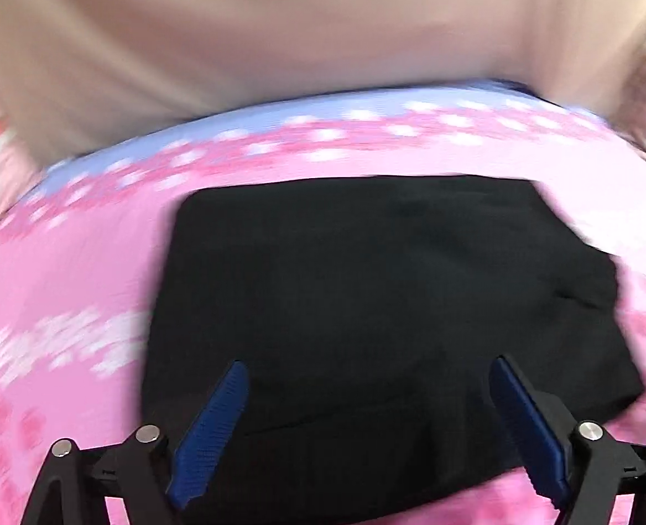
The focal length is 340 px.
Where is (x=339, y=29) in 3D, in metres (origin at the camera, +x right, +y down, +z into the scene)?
(0.013, -0.349, 0.425)

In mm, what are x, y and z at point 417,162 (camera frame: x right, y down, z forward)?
(116, -126, 406)

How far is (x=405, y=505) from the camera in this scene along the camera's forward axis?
0.151m

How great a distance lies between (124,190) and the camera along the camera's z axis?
42.0 cm

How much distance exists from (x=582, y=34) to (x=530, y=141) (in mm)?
298

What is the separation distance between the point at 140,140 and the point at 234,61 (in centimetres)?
22.6

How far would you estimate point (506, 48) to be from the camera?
18.79 inches

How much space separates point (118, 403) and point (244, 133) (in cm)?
40.9

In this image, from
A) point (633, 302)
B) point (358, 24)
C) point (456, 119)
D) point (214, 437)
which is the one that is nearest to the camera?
point (214, 437)

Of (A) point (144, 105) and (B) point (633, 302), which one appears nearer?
(B) point (633, 302)

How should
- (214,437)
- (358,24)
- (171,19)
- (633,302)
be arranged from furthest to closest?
(358,24) → (171,19) → (633,302) → (214,437)

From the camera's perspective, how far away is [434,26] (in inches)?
16.99

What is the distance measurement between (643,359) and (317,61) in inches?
22.11

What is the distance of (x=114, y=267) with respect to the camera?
0.317m

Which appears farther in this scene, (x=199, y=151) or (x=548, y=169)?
(x=199, y=151)

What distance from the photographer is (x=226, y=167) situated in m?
0.425

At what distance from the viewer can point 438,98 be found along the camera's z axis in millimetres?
541

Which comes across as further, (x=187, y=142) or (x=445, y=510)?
(x=187, y=142)

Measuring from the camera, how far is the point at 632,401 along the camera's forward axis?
0.142m

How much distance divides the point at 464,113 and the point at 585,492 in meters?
0.578

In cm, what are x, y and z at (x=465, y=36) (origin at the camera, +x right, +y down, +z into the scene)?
(22.9, -39.2, 45.4)

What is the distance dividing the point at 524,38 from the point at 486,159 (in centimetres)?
31.6

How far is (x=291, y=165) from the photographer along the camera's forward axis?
0.416 metres
